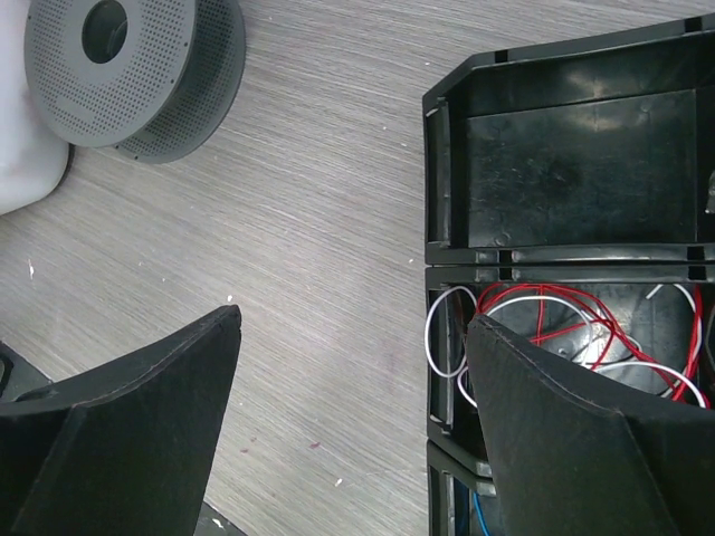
Seen from the camera, would moving leftward make the gripper's sideways miss of the grey perforated round disc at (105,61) worse? Answer in JSON.
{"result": "no"}

To drop the grey perforated round disc out of the shot soonest, which way should the camera pan, right or left? Answer in JSON.
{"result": "right"}

